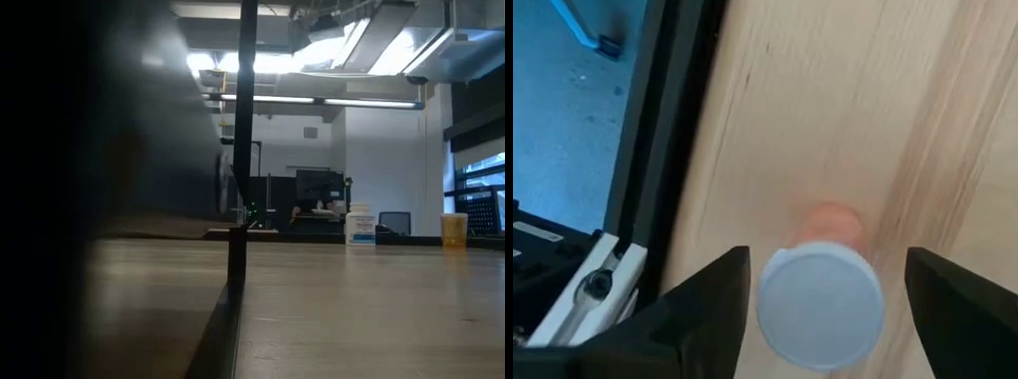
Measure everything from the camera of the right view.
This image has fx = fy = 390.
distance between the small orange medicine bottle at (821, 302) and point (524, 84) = 124 cm
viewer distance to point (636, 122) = 14 cm
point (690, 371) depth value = 6 cm
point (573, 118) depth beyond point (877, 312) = 100 cm
